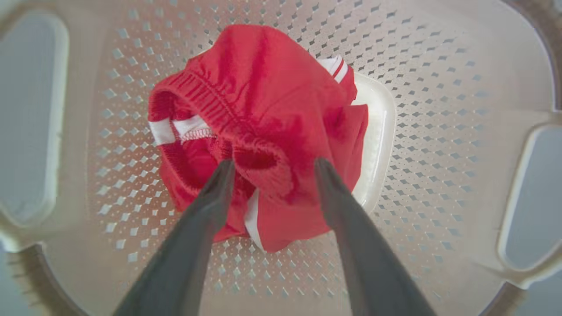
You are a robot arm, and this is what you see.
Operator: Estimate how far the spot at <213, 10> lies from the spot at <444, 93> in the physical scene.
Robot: Around 8.4 in, point to point.
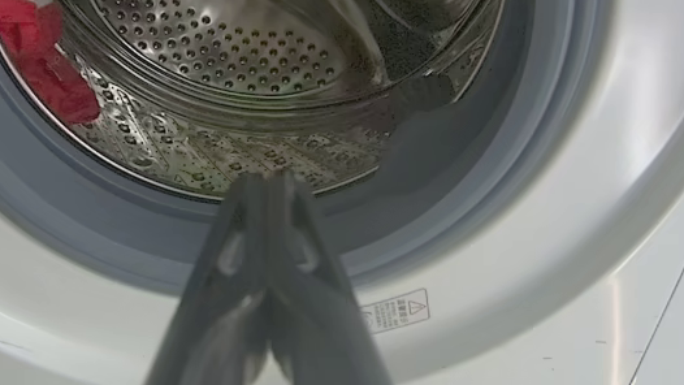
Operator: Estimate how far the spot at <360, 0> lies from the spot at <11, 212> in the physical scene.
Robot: Around 17.9 in, point to point.
